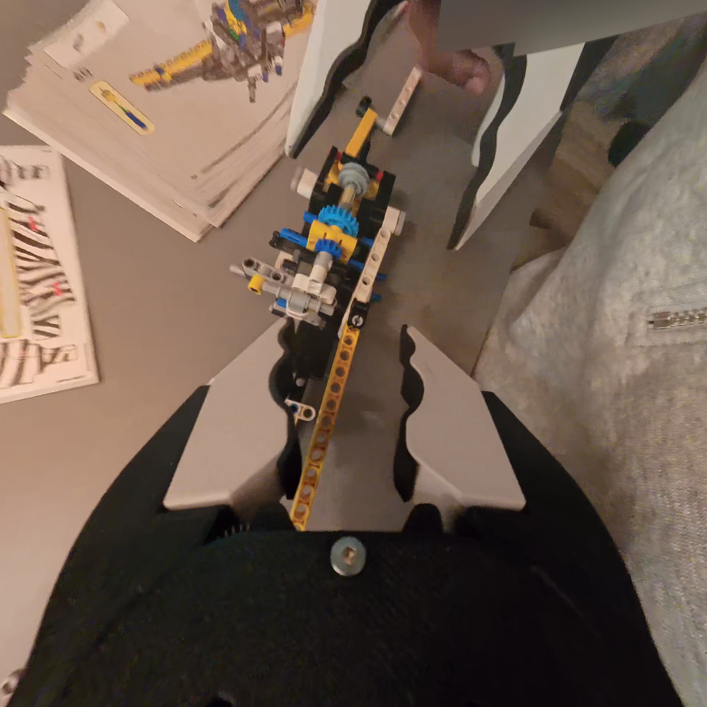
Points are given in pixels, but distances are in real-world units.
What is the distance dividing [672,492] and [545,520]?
0.081m

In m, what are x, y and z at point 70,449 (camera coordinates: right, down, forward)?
(-0.146, 0.050, 0.154)

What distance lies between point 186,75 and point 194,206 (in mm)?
93

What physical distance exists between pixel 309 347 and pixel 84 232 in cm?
14.7

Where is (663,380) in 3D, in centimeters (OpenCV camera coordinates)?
(12.0, 1.0, 11.5)

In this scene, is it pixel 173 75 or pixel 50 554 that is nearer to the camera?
pixel 50 554

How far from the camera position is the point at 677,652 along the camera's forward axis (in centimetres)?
9.5

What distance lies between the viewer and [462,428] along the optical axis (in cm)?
7.9

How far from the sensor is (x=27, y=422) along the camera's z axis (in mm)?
151

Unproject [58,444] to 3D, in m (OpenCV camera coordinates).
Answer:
(-0.152, 0.047, 0.153)

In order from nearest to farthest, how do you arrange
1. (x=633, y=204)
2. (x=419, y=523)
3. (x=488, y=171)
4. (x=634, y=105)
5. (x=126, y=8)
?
(x=419, y=523)
(x=488, y=171)
(x=633, y=204)
(x=126, y=8)
(x=634, y=105)

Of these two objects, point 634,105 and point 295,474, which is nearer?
point 295,474

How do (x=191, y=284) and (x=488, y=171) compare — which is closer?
(x=488, y=171)

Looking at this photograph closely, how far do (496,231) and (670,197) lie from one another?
4.39 inches

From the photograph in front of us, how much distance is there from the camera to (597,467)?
13.4 cm

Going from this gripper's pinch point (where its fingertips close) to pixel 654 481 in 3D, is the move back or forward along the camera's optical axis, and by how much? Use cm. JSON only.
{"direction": "back", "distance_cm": 4.6}

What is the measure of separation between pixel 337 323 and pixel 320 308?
0.017m

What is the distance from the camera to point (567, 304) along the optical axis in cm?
20.1

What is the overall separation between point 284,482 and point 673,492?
12.8 cm

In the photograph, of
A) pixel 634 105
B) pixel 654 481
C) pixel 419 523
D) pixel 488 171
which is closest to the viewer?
pixel 419 523

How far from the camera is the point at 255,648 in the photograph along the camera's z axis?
0.041 meters

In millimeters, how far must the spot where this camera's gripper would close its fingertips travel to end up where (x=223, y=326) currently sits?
86

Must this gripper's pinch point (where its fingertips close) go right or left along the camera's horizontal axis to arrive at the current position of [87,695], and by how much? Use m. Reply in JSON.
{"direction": "left", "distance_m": 0.033}

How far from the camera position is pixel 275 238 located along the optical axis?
0.553 feet

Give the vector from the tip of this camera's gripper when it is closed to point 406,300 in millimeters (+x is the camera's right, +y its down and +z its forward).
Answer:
(39, -24, 64)

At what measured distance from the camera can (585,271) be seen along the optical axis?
19.6 centimetres

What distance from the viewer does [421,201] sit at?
235 mm
